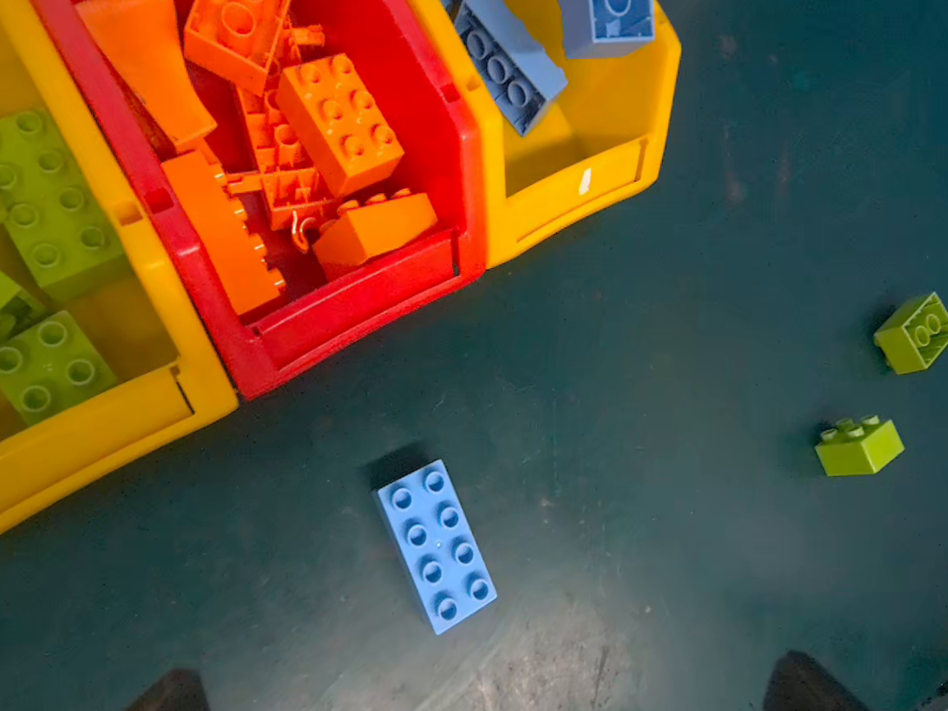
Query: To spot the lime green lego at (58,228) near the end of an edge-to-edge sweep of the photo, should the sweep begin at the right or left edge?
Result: right
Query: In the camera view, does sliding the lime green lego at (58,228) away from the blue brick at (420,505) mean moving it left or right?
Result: left
